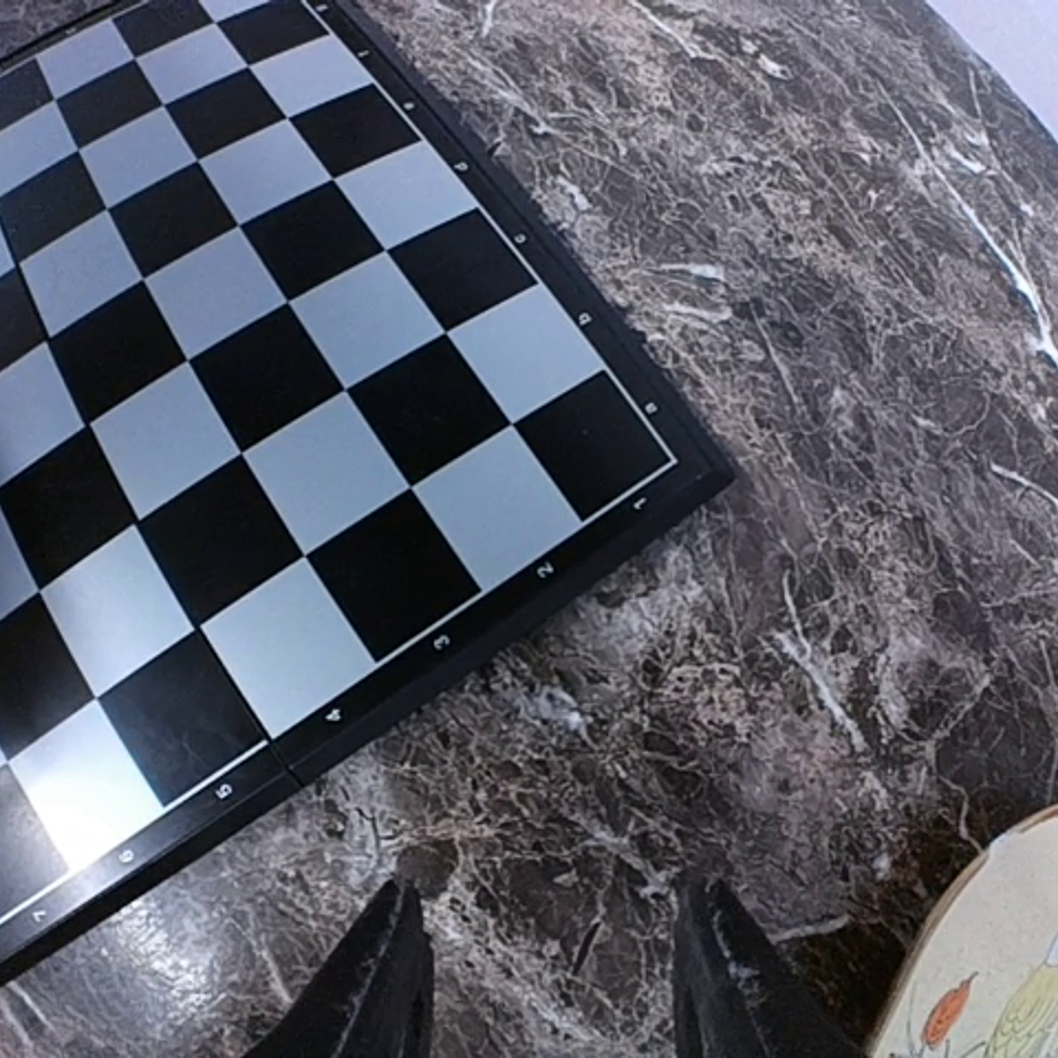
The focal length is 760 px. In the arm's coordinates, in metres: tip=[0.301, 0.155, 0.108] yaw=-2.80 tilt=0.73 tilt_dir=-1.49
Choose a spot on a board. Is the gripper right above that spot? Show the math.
Board: at (197, 419)
Going straight down, the gripper lands at: (470, 821)
Gap right in the image ≈ -0.075 m
Gap up in the image ≈ 0.100 m
Image right, in the arm's axes = (cos(yaw), sin(yaw)) = (cos(-2.80), sin(-2.80)) = (-0.942, -0.335)
Image up, in the arm's axes = (-sin(yaw), cos(yaw)) = (0.335, -0.942)
Move = gap right · image right + gap up · image up = -0.075 · (-0.942, -0.335) + 0.100 · (0.335, -0.942) = (0.104, -0.069) m
Goal = tip + move = (0.301, 0.155) + (0.104, -0.069) = (0.405, 0.086) m
Distance to move = √(0.104² + (-0.069)²) = 0.125 m
Lined up (within 0.02 m)? 0.125 ≥ 0.02, so no
